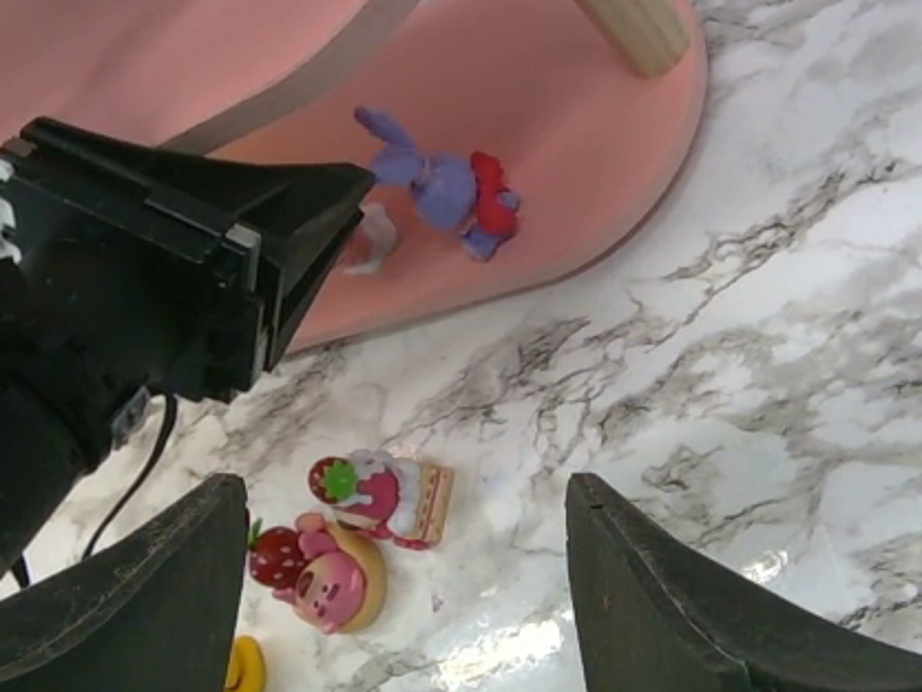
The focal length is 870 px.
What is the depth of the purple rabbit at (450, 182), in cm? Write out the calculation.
Real size ≈ 9.1 cm
Endpoints: (354, 112), (516, 231)
Apparent size = √((516 − 354)² + (231 − 112)²) = 201 px
Distance from the camera = focal length × real size ÷ apparent size = 870 × 9.1 ÷ 201 = 39.4 cm
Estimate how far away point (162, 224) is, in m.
0.265
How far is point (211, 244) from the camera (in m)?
0.262
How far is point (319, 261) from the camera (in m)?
0.325
